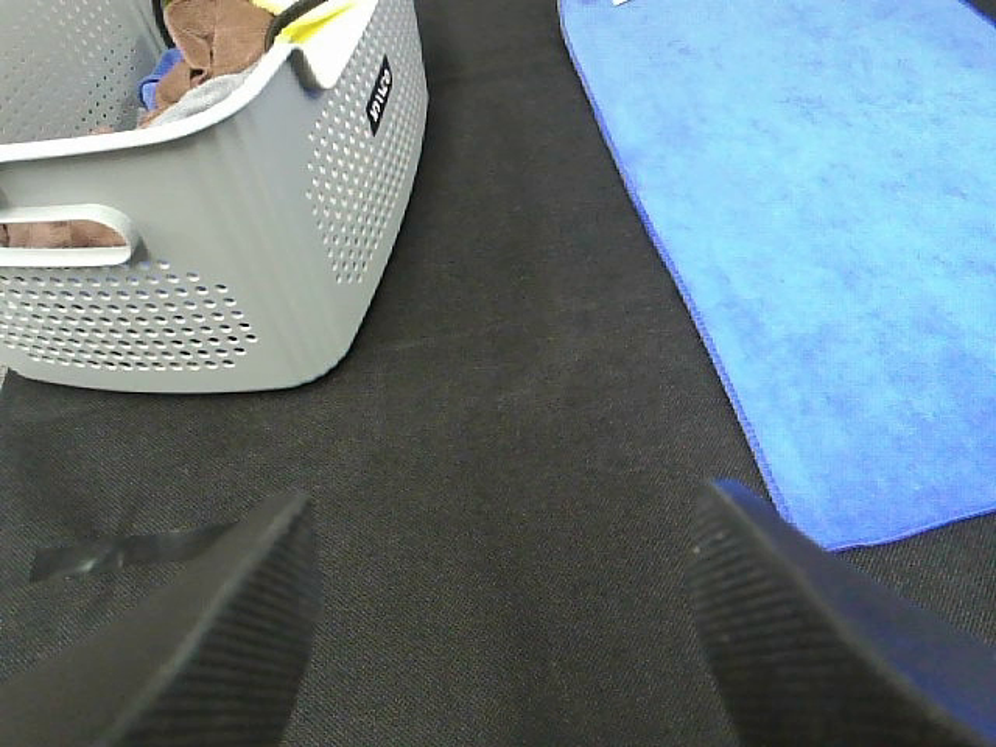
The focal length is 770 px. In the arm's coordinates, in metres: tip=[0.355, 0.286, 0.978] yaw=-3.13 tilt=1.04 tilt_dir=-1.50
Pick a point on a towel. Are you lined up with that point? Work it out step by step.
Towel: at (841, 232)
Spot straight below the gripper: below the picture
Error right in the picture ≈ 0.204 m
Error up in the picture ≈ 0.309 m
Picture right, in the arm's axes = (cos(yaw), sin(yaw)) = (cos(-3.13), sin(-3.13)) = (-1.000, -0.012)
Picture up, in the arm's axes = (-sin(yaw), cos(yaw)) = (0.012, -1.000)
Move = error right × picture right + error up × picture up = 0.204 × (-1.000, -0.012) + 0.309 × (0.012, -1.000) = (-0.200, -0.311) m
Goal = tip + move = (0.355, 0.286) + (-0.200, -0.311) = (0.155, -0.025) m
Distance to move = √((-0.200)² + (-0.311)²) = 0.370 m
Lined up (within 0.02 m)? 0.370 ≥ 0.02, so no
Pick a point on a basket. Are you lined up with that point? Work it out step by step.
Basket: at (235, 263)
Spot straight below the gripper: below the picture
Error right in the picture ≈ -0.132 m
Error up in the picture ≈ 0.205 m
Picture right, in the arm's axes = (cos(yaw), sin(yaw)) = (cos(-3.13), sin(-3.13)) = (-1.000, -0.012)
Picture up, in the arm's axes = (-sin(yaw), cos(yaw)) = (0.012, -1.000)
Move = error right × picture right + error up × picture up = -0.132 × (-1.000, -0.012) + 0.205 × (0.012, -1.000) = (0.134, -0.203) m
Goal = tip + move = (0.355, 0.286) + (0.134, -0.203) = (0.489, 0.083) m
Distance to move = √(0.134² + (-0.203)²) = 0.243 m
Lined up (within 0.02 m)? 0.243 ≥ 0.02, so no
